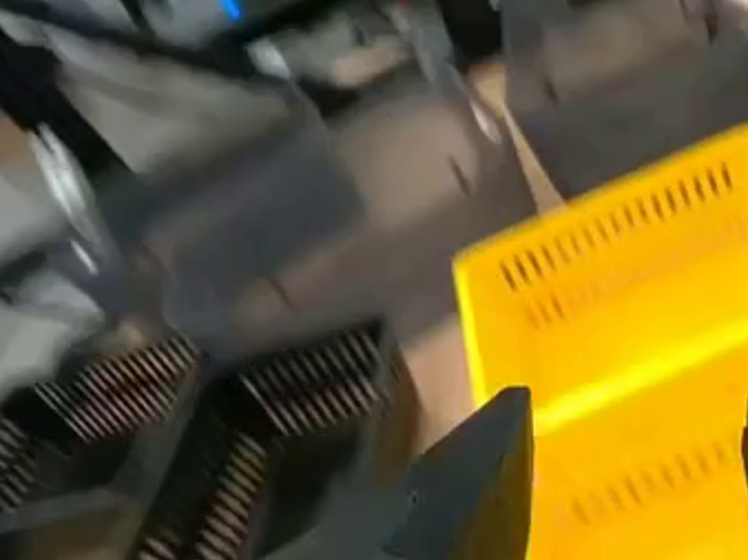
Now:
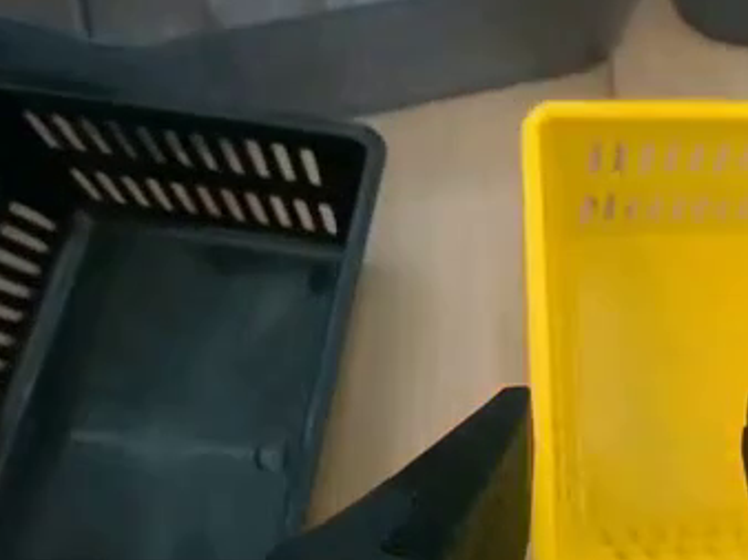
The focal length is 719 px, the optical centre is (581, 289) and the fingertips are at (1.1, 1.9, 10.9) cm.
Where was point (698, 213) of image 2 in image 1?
[593, 295]
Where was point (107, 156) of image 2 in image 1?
[278, 390]
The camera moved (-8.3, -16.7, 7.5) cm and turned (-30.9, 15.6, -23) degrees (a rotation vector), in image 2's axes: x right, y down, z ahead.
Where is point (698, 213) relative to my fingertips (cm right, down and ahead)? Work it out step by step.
Same point in image 1: (593, 295)
Lens distortion: small
Corrected for the turn = (593, 295) rotated by (30.9, -15.6, 23) degrees = (465, -171)
Parallax in y = -171 - 213 = -384 px
Pixels from centre = -171 - 289 = -460 px
Depth = (focal length * move down - pixels from centre * move ahead) / parallax = (719 * (-16.7) - (-460) * 7.5) / (-384) = (-12007.3 - (-3450)) / (-384) = -8557.3 / (-384) = 22.3 cm
Right of the camera = (x - centre x) * depth / focal length = (698 - 581) * 22.3 / 719 = 3.6 cm
Down from the camera = (y - centre y) * depth / focal length = (213 - 289) * 22.3 / 719 = -2.4 cm
From the fingertips = (right, down, depth) - fingertips = (3.6, -2.4, 22.3) - (1.1, 1.9, 10.9) = (2.5, -4.3, 11.4) cm
Between the fingers? no
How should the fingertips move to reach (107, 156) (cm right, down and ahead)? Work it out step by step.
Same point in image 1: (278, 390)
Lens distortion: small
Corrected for the turn = (278, 390) rotated by (30.9, -15.6, 23) degrees = (16, -257)
Parallax in y = -257 - 156 = -413 px
Pixels from centre = -257 - 289 = -546 px
Depth = (focal length * move down - pixels from centre * move ahead) / parallax = (719 * (-16.7) - (-546) * 7.5) / (-413) = (-12007.3 - (-4095)) / (-413) = -7912.3 / (-413) = 19.2 cm
Right of the camera ~ -12.9 cm
Down from the camera ~ -3.6 cm
From the fingertips = (right, down, depth) - fingertips = (-12.9, -3.6, 19.2) - (1.1, 1.9, 10.9) = (-14.0, -5.5, 8.3) cm
Between the fingers? no
